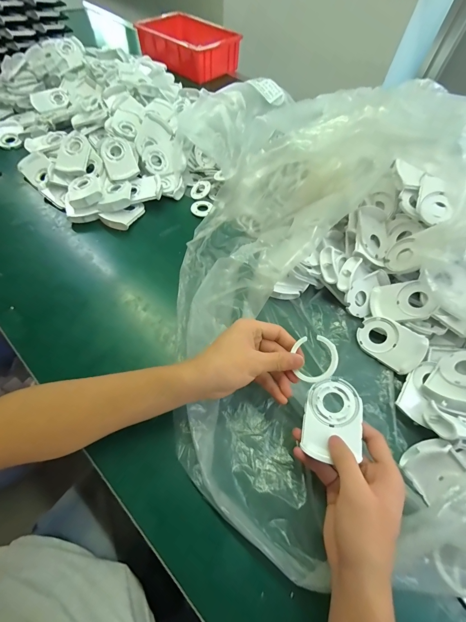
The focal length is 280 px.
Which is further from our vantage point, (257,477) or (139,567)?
(139,567)

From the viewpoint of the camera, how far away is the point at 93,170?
552mm

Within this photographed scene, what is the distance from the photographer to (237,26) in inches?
50.55

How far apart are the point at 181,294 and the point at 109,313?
0.108 m

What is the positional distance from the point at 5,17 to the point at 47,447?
3.610 feet

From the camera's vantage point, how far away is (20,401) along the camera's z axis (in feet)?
0.899

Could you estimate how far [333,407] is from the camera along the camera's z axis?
30.0cm

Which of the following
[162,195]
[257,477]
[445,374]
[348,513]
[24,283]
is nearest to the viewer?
[348,513]

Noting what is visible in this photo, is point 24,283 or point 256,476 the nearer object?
point 256,476

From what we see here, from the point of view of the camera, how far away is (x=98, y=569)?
1.189 ft

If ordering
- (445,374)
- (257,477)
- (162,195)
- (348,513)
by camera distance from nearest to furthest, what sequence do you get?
(348,513), (257,477), (445,374), (162,195)

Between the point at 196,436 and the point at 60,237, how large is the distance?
410 millimetres

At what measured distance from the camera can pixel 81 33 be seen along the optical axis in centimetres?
115.0

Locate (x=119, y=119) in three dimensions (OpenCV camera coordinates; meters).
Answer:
(-0.235, -0.395, 0.578)

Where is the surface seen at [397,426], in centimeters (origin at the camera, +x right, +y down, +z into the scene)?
(20.3, 14.3, 34.8)

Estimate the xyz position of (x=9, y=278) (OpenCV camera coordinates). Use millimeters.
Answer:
(-341, -49, 428)

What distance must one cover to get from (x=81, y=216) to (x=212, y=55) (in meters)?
0.722

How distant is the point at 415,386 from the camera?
1.188ft

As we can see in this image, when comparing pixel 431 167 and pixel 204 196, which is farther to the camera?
pixel 204 196

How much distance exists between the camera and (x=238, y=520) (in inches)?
10.61

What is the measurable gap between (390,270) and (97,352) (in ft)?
1.444

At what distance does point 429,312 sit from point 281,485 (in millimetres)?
293

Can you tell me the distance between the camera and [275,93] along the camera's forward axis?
1.866 ft
